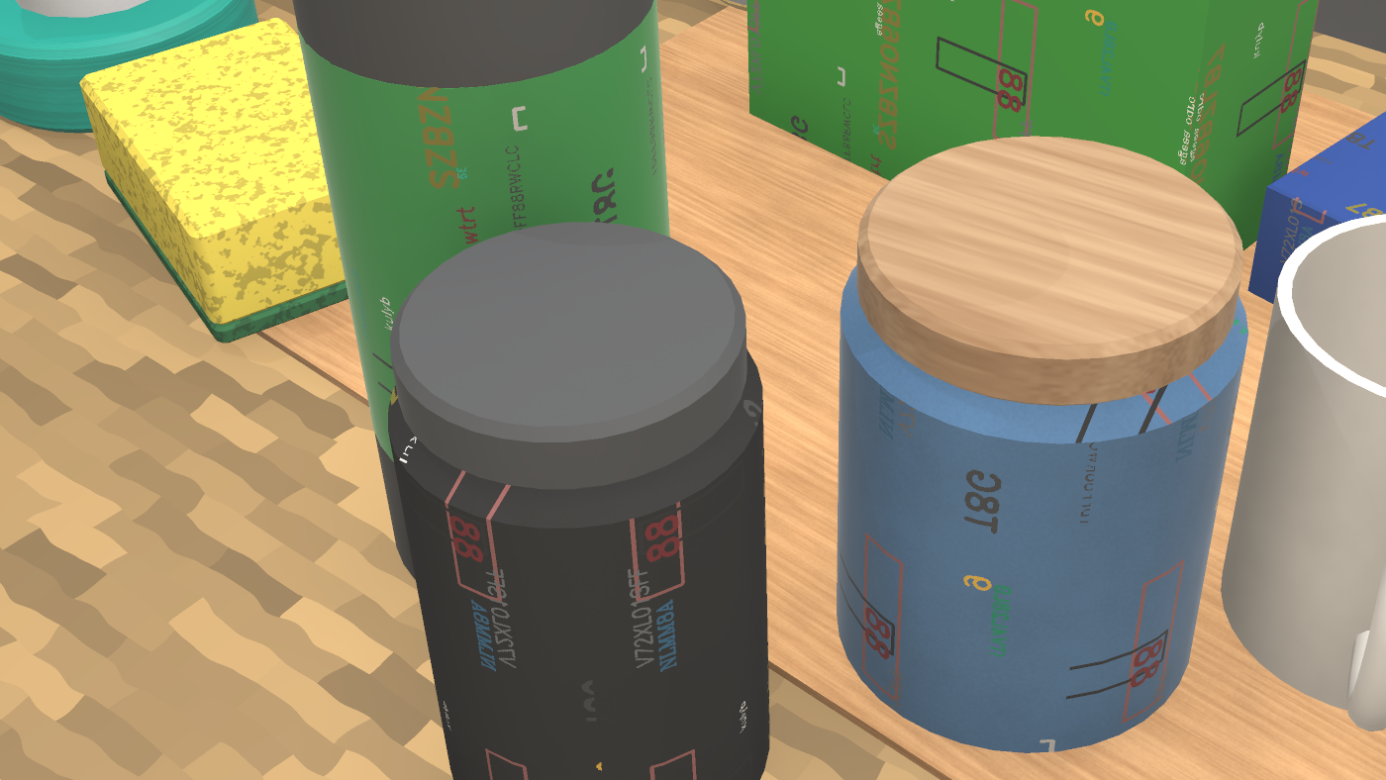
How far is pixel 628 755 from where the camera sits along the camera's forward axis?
1.273ft

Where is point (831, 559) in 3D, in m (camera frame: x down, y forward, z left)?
(0.043, 0.485, -0.035)

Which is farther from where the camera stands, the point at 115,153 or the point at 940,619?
the point at 115,153

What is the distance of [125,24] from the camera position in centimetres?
65.0

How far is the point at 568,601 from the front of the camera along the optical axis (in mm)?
359

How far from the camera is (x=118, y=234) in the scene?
615 mm

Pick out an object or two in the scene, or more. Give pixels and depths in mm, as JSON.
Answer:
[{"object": "jar", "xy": [1033, 438], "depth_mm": 370}]

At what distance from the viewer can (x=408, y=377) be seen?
35.2 centimetres

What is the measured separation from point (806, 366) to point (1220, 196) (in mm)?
128

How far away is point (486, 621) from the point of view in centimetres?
36.9

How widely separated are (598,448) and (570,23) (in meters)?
0.091

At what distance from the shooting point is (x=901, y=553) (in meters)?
0.406

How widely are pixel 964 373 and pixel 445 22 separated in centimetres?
12.0

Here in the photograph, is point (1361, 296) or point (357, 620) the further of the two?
point (357, 620)

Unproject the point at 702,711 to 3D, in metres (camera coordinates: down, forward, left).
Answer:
(0.065, 0.390, -0.002)

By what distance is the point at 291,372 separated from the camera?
0.557 meters

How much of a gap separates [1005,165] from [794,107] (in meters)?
0.230

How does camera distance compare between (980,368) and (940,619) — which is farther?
(940,619)
